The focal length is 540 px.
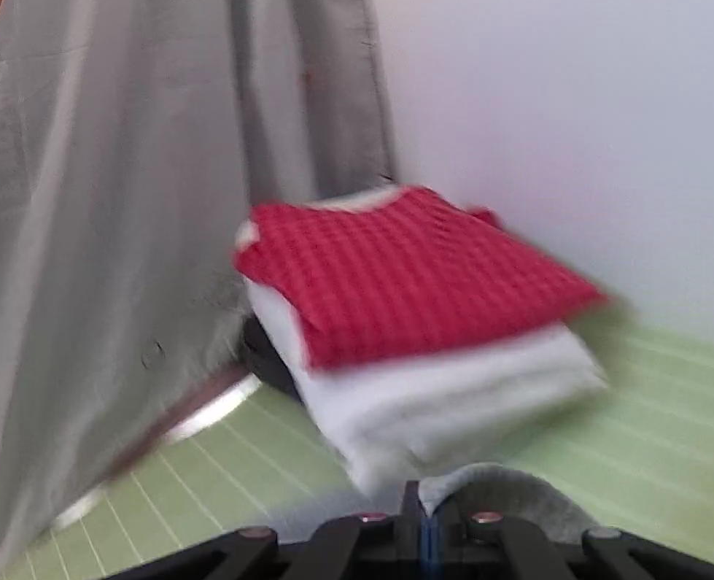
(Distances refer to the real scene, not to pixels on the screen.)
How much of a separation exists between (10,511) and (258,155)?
1.382 ft

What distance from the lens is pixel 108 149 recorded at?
428 mm

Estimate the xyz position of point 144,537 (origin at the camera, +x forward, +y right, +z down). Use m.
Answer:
(0.410, -0.191, 0.205)

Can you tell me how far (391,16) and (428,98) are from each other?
0.101m

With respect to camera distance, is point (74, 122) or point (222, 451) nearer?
point (74, 122)

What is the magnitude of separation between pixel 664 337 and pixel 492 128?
255 millimetres

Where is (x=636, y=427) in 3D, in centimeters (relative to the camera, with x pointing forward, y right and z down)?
(35.1, 20.4, 9.8)

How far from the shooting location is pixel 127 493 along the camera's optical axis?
0.467 metres

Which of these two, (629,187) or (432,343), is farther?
(629,187)

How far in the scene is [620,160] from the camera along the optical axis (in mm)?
407

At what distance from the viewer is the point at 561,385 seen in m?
0.325

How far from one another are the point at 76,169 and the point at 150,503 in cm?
30.0

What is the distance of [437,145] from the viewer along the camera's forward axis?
570mm

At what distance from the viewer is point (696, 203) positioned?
1.197ft

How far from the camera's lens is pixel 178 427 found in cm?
51.4

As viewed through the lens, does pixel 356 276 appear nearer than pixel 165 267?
Yes

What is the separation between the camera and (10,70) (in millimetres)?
358
